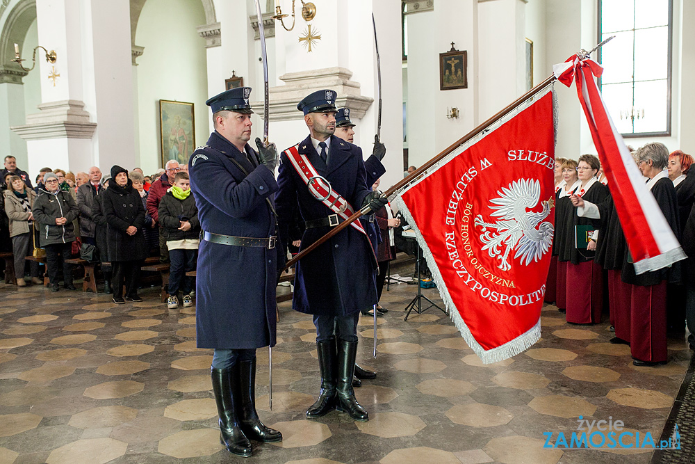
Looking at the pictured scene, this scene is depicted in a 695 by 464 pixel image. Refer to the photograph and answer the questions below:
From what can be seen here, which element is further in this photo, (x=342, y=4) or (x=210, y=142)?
(x=342, y=4)

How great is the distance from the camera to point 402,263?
30.2 ft

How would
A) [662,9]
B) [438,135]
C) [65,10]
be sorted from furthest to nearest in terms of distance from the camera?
[662,9], [438,135], [65,10]

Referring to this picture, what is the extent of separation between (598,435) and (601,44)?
1.89m

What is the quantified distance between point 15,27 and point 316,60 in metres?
12.1

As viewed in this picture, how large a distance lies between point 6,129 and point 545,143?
619 inches

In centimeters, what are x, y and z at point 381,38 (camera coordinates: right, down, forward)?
(38, -218, 701)

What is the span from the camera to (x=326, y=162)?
345 cm

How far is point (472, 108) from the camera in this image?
32.9 feet

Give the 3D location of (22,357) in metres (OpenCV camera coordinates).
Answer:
(-2.47, 0.95, 4.71)

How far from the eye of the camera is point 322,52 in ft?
21.9

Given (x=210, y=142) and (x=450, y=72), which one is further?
(x=450, y=72)

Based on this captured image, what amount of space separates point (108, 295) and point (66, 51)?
3779 millimetres

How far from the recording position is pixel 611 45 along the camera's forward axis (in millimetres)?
15008

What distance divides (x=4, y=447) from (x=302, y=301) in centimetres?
166

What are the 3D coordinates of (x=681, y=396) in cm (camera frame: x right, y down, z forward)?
(195, 96, 363)

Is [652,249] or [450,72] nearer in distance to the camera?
[652,249]

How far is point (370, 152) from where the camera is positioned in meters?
6.76

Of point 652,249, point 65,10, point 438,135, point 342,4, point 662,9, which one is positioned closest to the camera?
point 652,249

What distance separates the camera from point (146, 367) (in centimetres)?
439

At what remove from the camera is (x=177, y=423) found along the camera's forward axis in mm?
3373

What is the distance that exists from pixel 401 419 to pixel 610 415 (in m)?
1.13

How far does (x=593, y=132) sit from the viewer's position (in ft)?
9.60
